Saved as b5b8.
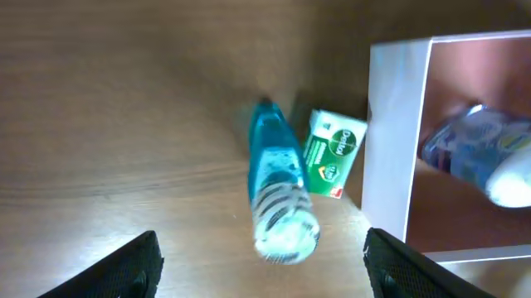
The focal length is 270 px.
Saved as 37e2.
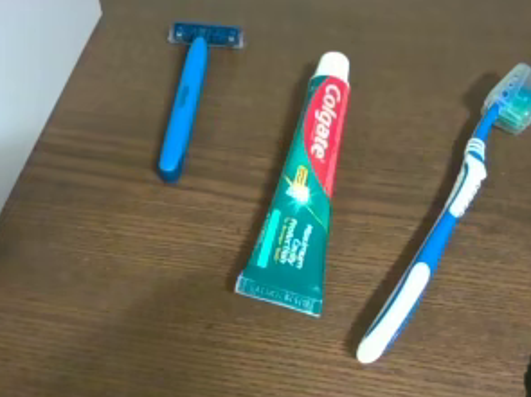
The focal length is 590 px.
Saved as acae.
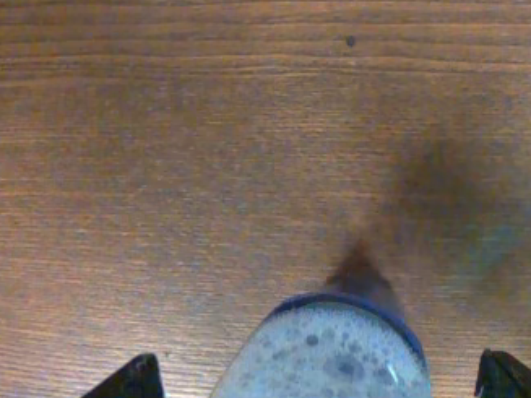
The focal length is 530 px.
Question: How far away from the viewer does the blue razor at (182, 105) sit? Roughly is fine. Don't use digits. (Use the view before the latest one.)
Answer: Eleven inches

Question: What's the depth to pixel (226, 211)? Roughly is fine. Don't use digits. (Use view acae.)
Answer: Eight inches

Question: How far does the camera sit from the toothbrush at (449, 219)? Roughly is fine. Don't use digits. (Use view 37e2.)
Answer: Ten inches

